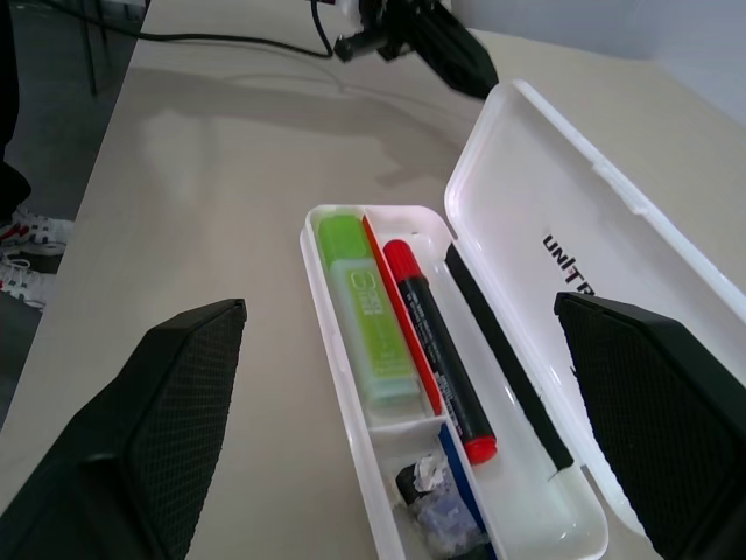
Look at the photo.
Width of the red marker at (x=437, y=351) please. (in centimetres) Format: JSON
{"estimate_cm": 1.4}
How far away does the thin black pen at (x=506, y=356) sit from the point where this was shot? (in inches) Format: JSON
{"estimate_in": 9.3}
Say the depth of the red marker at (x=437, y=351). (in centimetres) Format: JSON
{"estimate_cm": 21.8}
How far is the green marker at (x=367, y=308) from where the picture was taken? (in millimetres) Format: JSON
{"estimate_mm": 226}
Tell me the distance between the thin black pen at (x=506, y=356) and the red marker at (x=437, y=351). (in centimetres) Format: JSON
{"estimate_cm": 4.3}
